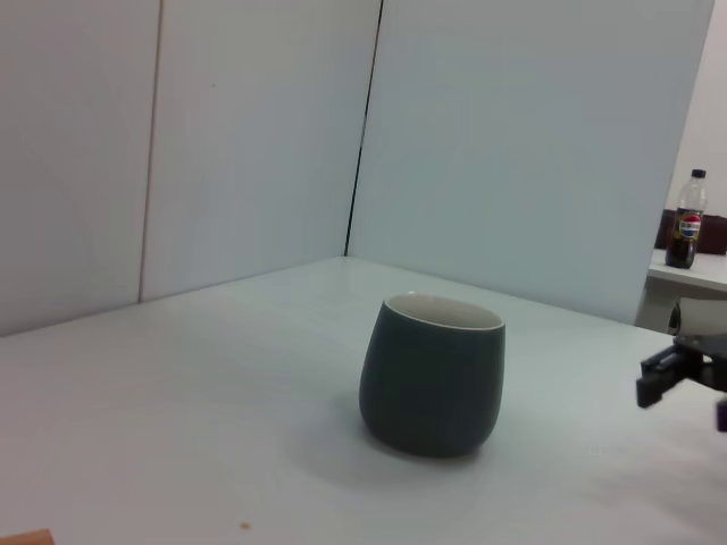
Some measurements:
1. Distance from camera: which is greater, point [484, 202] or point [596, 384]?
point [484, 202]
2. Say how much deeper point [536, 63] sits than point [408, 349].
~0.425 m
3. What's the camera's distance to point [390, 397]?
~0.430 m
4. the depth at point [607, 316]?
~0.862 m
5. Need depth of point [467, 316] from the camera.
~0.466 m
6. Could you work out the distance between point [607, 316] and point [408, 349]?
~0.523 m
